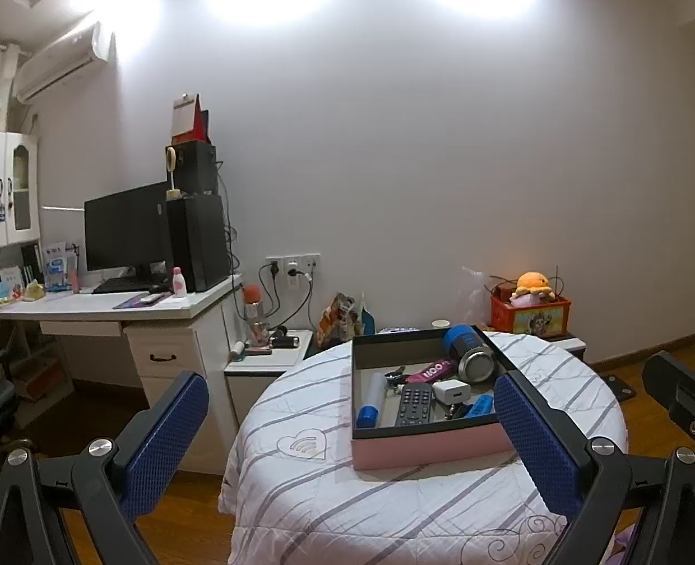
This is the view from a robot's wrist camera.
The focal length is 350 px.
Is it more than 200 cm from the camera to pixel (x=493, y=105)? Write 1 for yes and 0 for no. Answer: 0
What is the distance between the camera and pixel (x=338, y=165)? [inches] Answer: About 57 in
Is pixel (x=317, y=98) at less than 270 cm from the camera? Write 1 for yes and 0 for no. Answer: 1
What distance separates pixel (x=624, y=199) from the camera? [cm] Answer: About 139 cm
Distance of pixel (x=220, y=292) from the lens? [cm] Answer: About 132 cm
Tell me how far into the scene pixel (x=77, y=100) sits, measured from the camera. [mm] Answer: About 1423 mm
